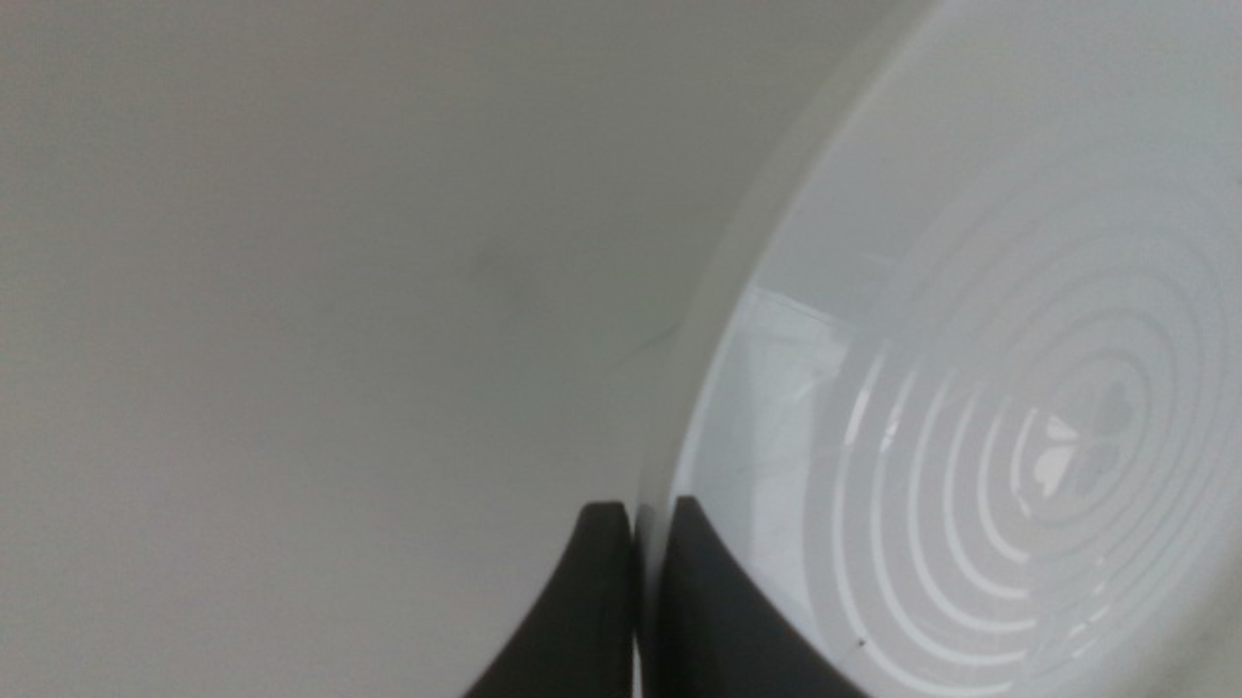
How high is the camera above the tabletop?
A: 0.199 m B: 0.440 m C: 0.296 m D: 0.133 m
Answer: A
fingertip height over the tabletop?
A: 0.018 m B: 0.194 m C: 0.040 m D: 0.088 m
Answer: D
